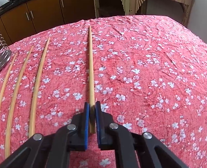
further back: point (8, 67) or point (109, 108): Point (8, 67).
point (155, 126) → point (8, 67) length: 30.0cm.
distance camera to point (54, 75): 16.5cm.
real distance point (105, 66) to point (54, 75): 8.4cm.
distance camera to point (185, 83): 15.1cm.
